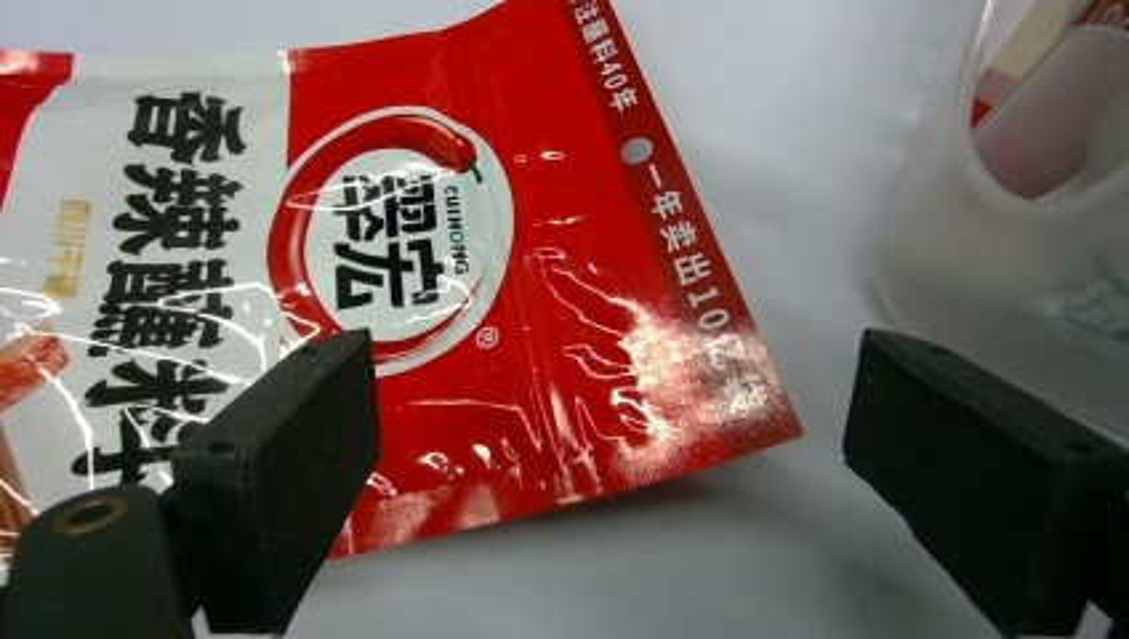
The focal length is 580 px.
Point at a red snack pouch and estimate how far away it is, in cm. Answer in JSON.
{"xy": [422, 187], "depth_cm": 15.3}
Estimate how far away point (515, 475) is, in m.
0.113
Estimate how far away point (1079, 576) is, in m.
0.061
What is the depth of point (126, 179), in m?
0.147
